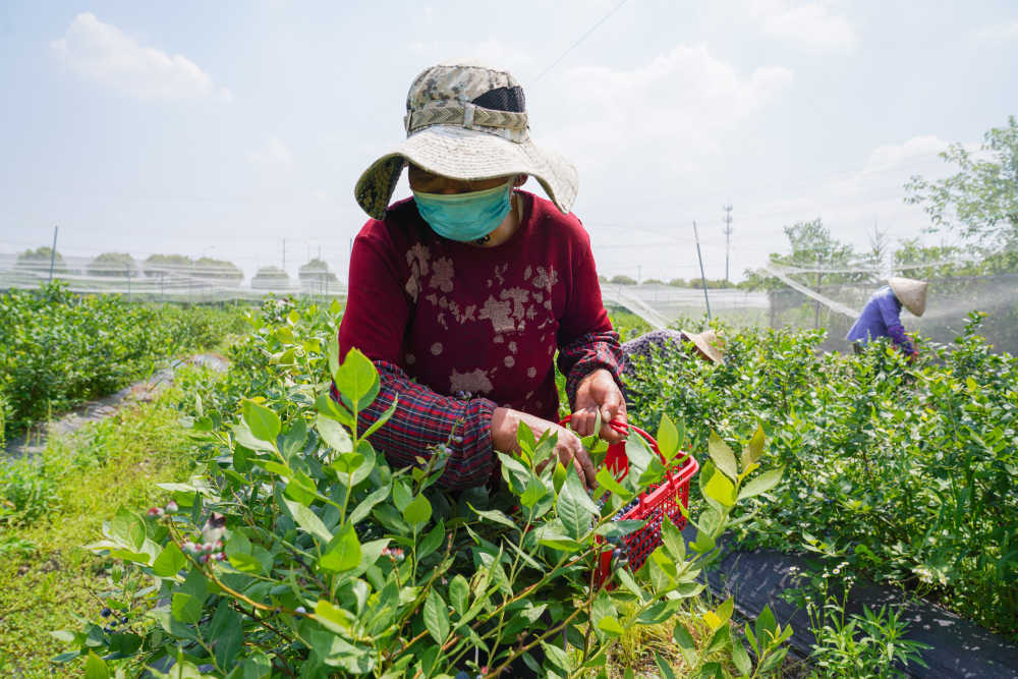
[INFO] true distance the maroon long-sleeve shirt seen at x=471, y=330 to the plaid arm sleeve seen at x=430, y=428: 26.3 cm
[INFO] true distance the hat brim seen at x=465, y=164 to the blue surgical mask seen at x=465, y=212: 13.7 cm
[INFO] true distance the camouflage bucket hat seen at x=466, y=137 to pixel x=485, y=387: 42.6 cm
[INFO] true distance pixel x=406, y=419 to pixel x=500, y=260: 36.9 cm
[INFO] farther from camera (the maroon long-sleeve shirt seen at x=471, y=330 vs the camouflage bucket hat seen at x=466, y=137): the maroon long-sleeve shirt
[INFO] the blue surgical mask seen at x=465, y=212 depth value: 98.5 cm
